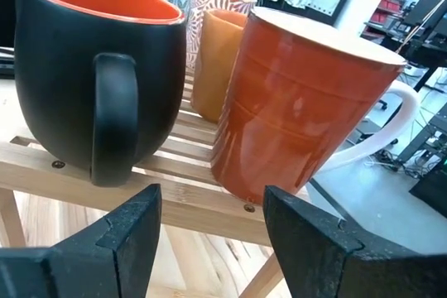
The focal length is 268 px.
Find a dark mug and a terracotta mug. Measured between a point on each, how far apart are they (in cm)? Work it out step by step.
Dark mug: at (99, 83), depth ~ 11.7 cm
Terracotta mug: at (301, 108), depth ~ 15.3 cm
Difference in the image plane ~ 10.4 cm
Depth difference = 15.3 - 11.7 = 3.6 cm
Distance = sqrt(difference in the image plane**2 + depth difference**2) = sqrt(10.4**2 + 3.6**2) = 11.0 cm
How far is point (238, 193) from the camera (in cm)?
21.0
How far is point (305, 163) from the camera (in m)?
0.182
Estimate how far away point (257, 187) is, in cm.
20.0
